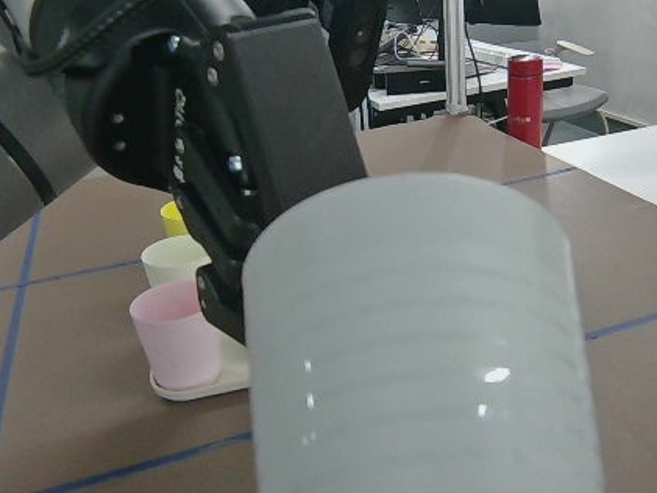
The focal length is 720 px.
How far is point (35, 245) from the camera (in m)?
1.004
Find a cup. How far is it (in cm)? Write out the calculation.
Position in the image: (180, 344)
Opposite edges: (161, 284), (198, 386)
Apparent size = sqrt((198 - 161)**2 + (386 - 284)**2) = 109 px
True size ~ 10.0 cm
Distance from the camera = focal length * true size / apparent size = 720 * 10.0 / 109 = 66.1 cm
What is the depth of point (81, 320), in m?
0.798
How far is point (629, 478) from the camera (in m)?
0.518
